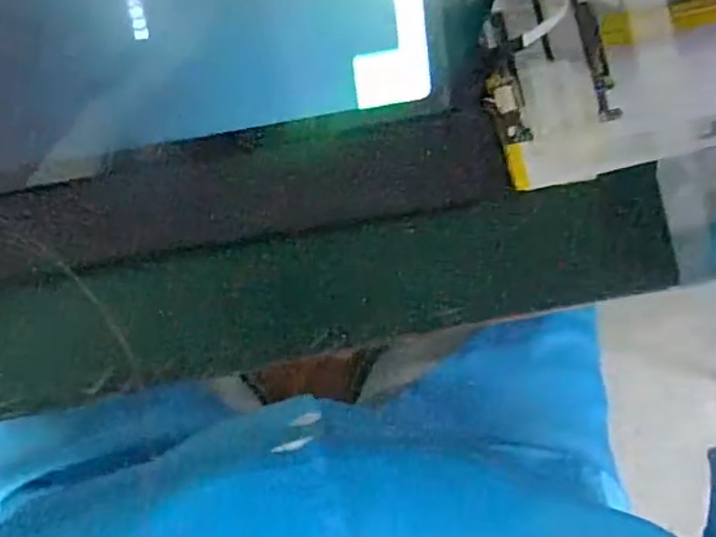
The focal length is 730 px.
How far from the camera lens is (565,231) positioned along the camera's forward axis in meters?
0.34

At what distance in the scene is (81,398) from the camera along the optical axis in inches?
12.34

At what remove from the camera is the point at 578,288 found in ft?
1.13

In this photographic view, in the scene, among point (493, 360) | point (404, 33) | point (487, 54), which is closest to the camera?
point (404, 33)

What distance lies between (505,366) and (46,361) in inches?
13.73

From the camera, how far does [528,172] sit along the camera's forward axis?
13.40 inches

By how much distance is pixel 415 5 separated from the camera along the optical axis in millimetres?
296

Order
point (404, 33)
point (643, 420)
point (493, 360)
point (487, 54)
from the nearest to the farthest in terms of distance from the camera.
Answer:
point (404, 33) → point (487, 54) → point (493, 360) → point (643, 420)

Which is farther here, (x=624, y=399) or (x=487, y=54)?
(x=624, y=399)

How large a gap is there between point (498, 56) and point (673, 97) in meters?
0.09

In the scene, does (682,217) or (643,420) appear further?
(643,420)

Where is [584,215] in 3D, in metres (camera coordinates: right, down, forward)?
(0.106, -0.025, 0.345)

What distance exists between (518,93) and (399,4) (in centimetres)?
7.6

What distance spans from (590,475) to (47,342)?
1.279 ft

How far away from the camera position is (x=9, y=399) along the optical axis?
30.7cm

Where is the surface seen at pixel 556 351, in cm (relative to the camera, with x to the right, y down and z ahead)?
(15.4, 6.4, 57.9)

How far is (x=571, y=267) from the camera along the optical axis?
1.120 feet

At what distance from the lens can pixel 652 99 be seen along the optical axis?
35.1 cm

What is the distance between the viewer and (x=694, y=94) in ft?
1.17

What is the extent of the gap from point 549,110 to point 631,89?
4.3 centimetres

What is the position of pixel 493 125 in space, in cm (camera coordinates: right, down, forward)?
(6.3, -6.6, 33.8)

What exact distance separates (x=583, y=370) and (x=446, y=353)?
0.425 feet
